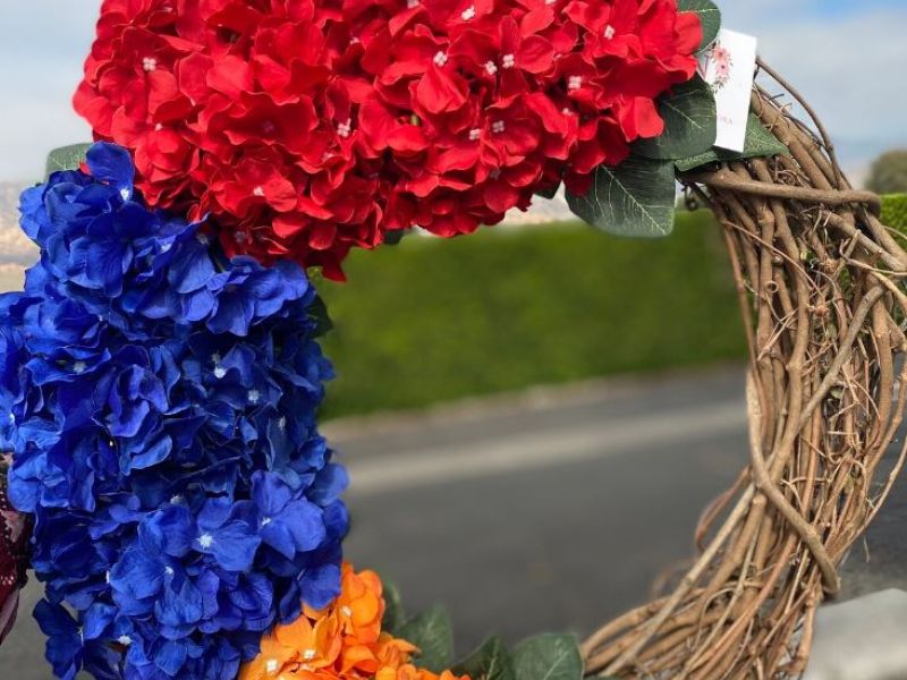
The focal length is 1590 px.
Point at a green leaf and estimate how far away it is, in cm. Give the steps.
Pixel: (629, 198)
Opposite edges: (570, 207), (675, 192)
Span in pixels = √((675 - 570)² + (207 - 192)²) = 106 px
Real span ≈ 6.7 cm
Depth = focal length × real span / span in pixels = 1590 × 6.7 / 106 = 100.5 cm
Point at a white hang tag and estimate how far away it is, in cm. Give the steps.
Pixel: (731, 84)
Opposite edges: (730, 31), (731, 150)
Span in pixels = √((731 - 730)² + (150 - 31)²) = 119 px
Real span ≈ 7.6 cm
Depth = focal length × real span / span in pixels = 1590 × 7.6 / 119 = 101.5 cm
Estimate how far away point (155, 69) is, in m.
0.948
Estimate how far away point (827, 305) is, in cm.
104.8
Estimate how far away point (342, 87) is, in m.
0.940
